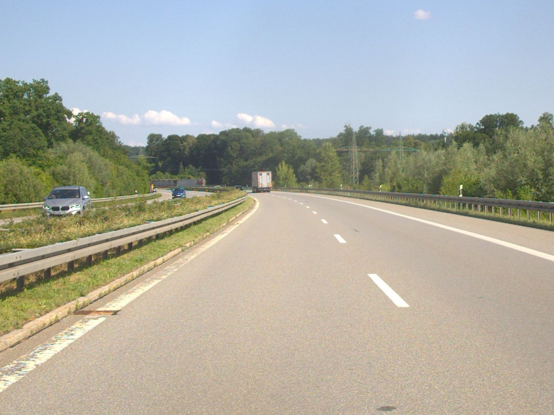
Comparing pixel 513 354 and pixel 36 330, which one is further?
pixel 36 330

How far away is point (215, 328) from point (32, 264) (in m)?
3.04

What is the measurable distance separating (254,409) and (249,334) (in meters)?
4.54

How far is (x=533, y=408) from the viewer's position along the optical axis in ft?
29.8

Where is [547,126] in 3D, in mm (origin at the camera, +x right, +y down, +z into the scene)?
(15810, -4686, 77073)

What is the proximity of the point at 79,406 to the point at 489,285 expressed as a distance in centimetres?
1100

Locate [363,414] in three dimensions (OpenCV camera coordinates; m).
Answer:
(0.58, 1.37, 8.83)

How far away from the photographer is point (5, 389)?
32.8 ft

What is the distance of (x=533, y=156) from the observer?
2881 inches

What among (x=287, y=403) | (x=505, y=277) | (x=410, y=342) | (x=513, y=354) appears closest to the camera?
(x=287, y=403)

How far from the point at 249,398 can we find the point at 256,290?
9471 mm

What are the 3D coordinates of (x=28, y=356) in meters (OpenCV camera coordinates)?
(-2.26, 1.35, 12.16)

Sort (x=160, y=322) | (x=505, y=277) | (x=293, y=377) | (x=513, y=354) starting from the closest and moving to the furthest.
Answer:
1. (x=293, y=377)
2. (x=513, y=354)
3. (x=160, y=322)
4. (x=505, y=277)

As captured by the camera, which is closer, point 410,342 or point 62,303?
point 410,342

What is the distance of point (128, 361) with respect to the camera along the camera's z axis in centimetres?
1163

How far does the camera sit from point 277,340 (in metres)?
13.1

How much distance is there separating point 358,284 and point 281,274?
3.38 metres

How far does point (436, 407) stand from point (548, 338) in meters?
4.23

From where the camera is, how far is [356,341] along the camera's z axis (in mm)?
13016

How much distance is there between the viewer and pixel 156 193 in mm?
40706

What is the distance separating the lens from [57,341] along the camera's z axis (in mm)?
13175

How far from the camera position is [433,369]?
10907 millimetres

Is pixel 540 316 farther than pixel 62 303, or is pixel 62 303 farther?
pixel 62 303
